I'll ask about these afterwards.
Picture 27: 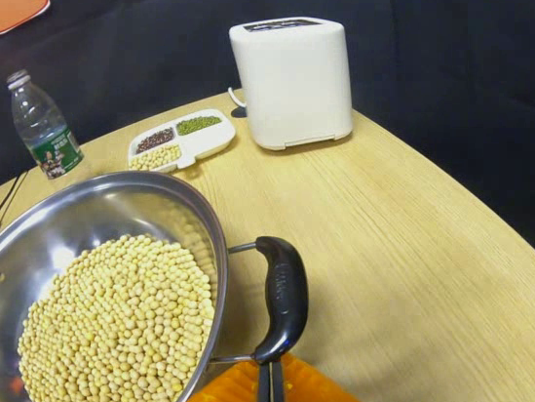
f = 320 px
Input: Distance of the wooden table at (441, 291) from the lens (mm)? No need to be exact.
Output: ~184mm
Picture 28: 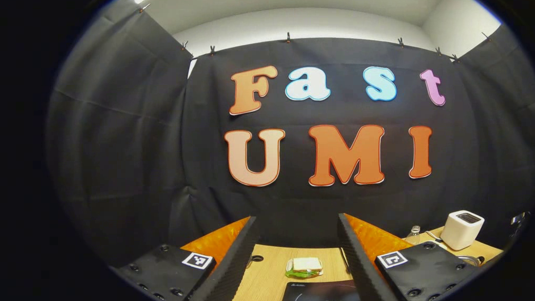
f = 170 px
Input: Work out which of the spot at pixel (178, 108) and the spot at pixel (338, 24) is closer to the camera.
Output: the spot at pixel (178, 108)
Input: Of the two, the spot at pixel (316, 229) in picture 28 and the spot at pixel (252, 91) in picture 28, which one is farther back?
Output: the spot at pixel (252, 91) in picture 28
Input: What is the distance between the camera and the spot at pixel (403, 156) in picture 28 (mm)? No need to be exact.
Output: ~642mm
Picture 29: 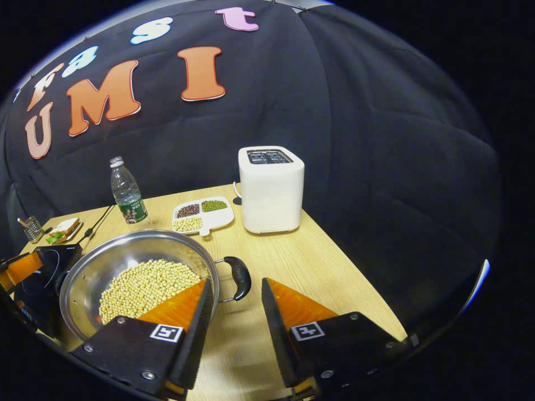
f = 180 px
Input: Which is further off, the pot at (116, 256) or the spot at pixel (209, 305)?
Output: the pot at (116, 256)
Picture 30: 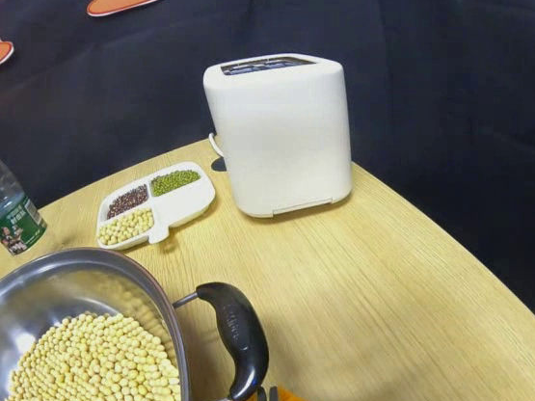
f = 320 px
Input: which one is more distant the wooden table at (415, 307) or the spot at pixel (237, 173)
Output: the spot at pixel (237, 173)
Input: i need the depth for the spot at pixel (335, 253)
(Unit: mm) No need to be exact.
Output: ~252mm
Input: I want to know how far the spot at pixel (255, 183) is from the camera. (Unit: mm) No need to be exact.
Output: ~274mm
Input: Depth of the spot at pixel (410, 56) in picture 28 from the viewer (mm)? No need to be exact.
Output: ~631mm
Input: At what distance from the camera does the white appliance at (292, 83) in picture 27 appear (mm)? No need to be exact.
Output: ~299mm
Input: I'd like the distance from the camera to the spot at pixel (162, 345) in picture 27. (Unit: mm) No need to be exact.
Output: ~181mm
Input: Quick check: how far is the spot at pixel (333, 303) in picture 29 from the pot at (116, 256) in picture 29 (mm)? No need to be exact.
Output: ~374mm
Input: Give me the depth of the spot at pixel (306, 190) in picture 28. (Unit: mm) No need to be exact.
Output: ~781mm
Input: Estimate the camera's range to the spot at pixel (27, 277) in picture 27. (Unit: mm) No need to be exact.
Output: ~232mm
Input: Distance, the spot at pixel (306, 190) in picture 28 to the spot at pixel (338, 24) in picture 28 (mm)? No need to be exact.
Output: ~1811mm
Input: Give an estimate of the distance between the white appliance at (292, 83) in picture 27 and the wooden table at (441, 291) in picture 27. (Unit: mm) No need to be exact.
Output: ~255mm
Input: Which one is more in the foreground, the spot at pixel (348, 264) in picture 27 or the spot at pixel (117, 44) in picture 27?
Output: the spot at pixel (348, 264) in picture 27
